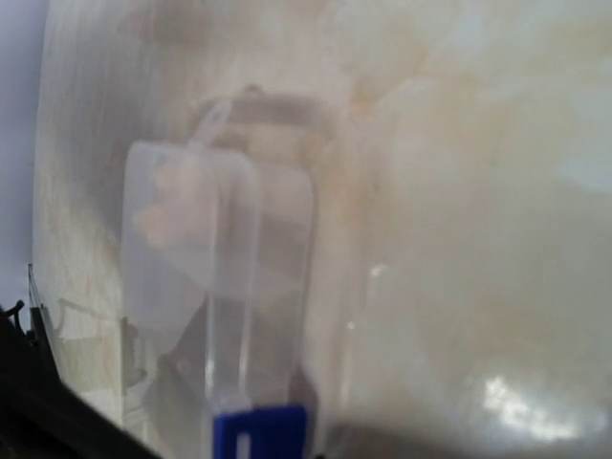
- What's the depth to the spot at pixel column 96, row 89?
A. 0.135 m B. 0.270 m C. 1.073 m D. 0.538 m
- B
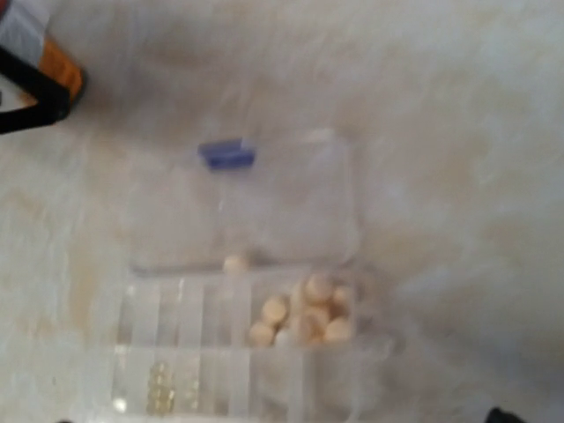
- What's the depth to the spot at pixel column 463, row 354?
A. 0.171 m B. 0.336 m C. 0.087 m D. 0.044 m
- A
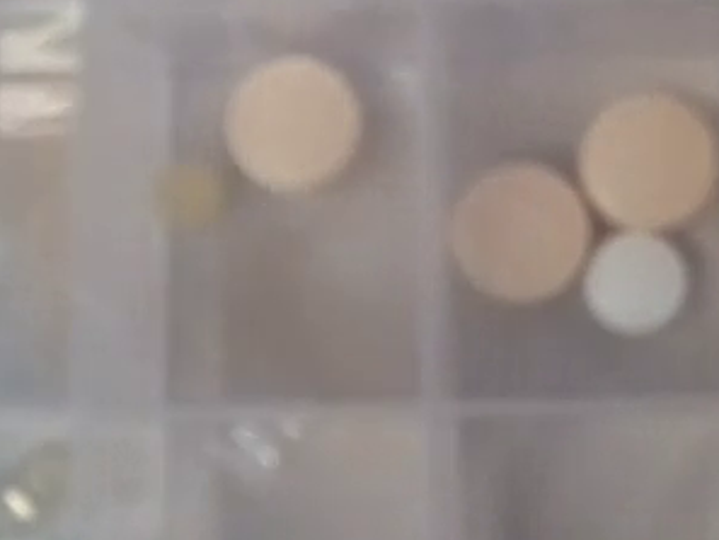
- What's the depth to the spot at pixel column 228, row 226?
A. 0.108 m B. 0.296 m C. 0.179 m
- A
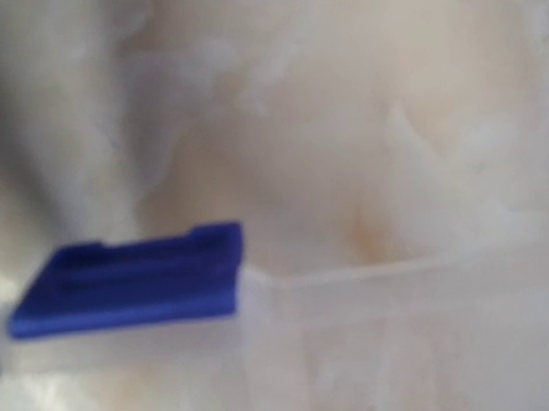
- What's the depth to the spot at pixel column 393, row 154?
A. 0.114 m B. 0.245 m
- A
